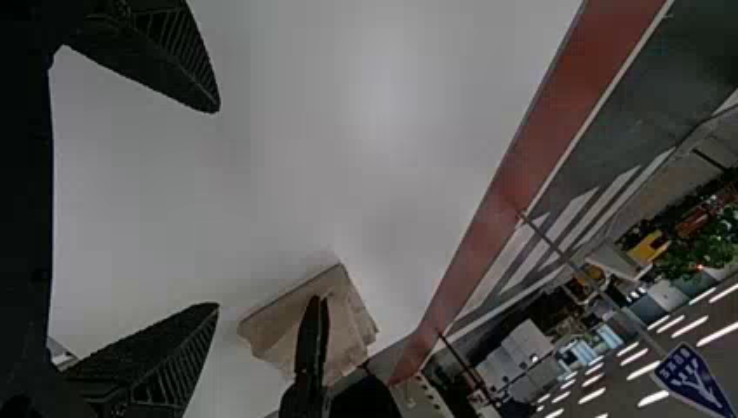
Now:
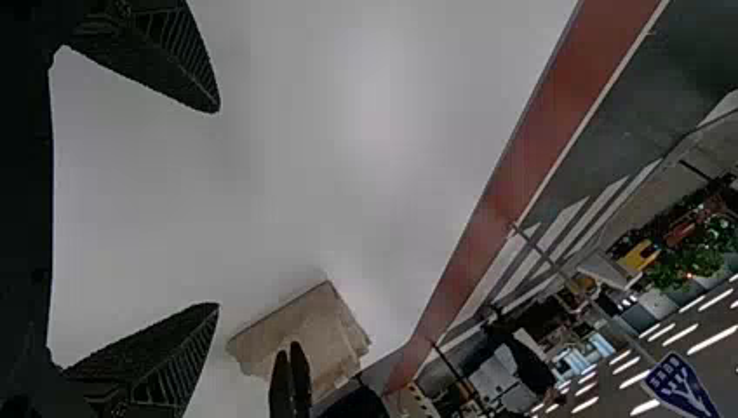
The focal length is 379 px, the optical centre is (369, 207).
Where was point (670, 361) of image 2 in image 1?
[681, 352]
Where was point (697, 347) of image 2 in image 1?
[707, 338]
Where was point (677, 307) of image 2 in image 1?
[688, 299]
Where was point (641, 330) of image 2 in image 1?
[649, 321]
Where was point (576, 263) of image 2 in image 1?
[585, 254]
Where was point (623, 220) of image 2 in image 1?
[634, 210]
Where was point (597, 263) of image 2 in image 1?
[607, 254]
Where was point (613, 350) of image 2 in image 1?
[621, 342]
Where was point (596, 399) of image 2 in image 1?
[602, 390]
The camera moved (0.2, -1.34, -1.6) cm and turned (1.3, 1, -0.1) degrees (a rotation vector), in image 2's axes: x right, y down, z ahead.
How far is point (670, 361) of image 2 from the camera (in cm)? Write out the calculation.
Match in image 1: (681, 352)
Lens distortion: small
Corrected for the turn = (681, 352) rotated by (-1.3, -1, 0.1) degrees = (673, 360)
Disparity in x = 673 - 670 = 3 px, too small to triangulate
Depth by eye ≈ 280.0 cm
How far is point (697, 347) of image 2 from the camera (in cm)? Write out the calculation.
Match in image 1: (707, 338)
Lens distortion: small
Corrected for the turn = (707, 338) rotated by (-1.3, -1, 0.1) degrees = (698, 346)
Disparity in x = 698 - 697 = 1 px, too small to triangulate
Depth by eye ≈ 705.9 cm
